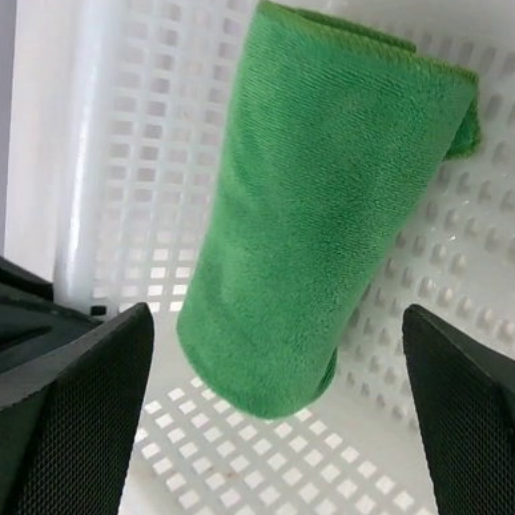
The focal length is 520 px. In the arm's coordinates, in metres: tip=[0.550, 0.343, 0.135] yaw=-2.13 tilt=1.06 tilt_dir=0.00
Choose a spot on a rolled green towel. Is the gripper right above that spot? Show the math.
Rolled green towel: at (318, 196)
Going straight down, the gripper lands at: (454, 272)
Gap right in the picture ≈ -0.026 m
Gap up in the picture ≈ 0.033 m
Picture right, in the arm's axes = (cos(yaw), sin(yaw)) = (cos(-2.13), sin(-2.13)) = (-0.531, -0.848)
Picture up, in the arm's axes = (-sin(yaw), cos(yaw)) = (0.848, -0.531)
Move = gap right · picture right + gap up · picture up = -0.026 · (-0.531, -0.848) + 0.033 · (0.848, -0.531) = (0.042, 0.005) m
Target = tip + move = (0.550, 0.343) + (0.042, 0.005) = (0.592, 0.348) m
Distance to move = √(0.042² + 0.005²) = 0.042 m
Lined up (within 0.02 m)? 0.042 ≥ 0.02, so no
